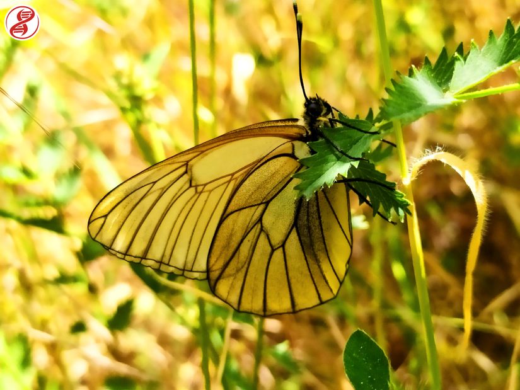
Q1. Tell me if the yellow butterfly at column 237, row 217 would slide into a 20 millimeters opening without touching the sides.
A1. No.

